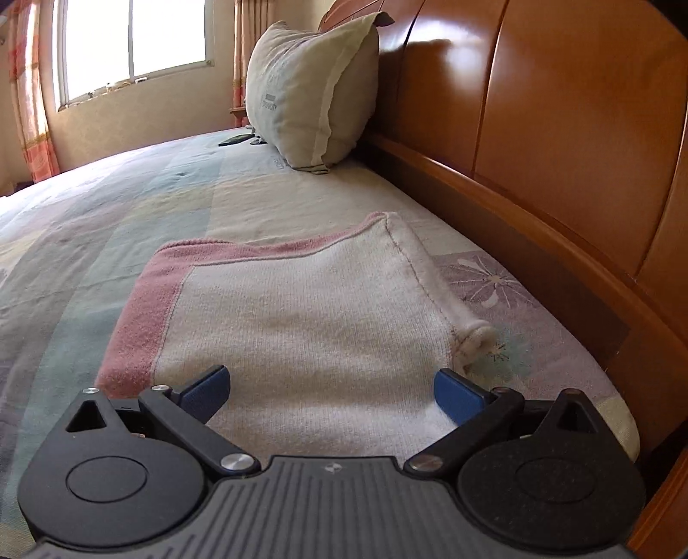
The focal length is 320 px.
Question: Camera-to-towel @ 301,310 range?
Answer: 19.6 cm

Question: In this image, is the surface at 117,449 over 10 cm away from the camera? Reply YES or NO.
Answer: NO

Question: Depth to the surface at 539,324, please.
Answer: 25.1 cm

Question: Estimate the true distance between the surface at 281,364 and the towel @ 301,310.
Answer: 4.4 cm

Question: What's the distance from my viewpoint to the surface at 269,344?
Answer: 17.5 cm

